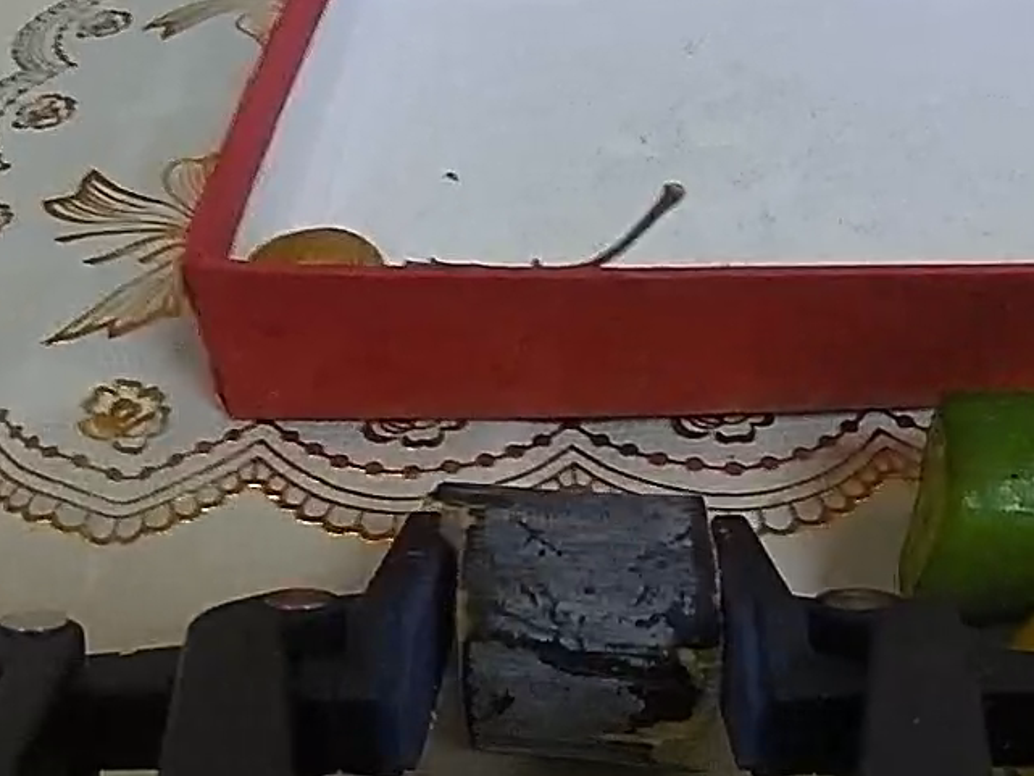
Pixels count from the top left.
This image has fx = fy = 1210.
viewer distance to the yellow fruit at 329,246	8in
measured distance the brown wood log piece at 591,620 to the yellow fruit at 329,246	4in
